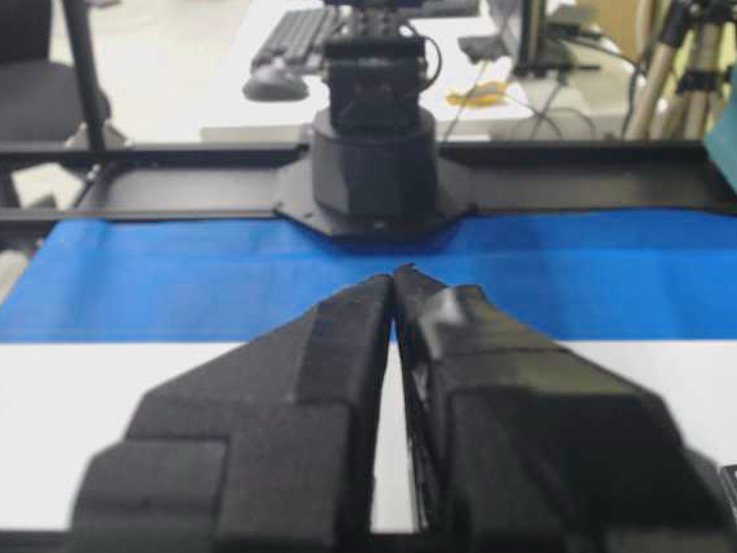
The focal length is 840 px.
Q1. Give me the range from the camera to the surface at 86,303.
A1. About 675 millimeters from the camera.

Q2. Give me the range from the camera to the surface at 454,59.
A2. About 1384 millimeters from the camera.

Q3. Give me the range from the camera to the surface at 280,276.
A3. About 711 millimeters from the camera.

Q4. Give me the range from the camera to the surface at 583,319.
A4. About 614 millimeters from the camera.

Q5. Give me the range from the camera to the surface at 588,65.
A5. About 1344 millimeters from the camera.

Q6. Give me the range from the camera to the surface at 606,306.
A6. About 629 millimeters from the camera.

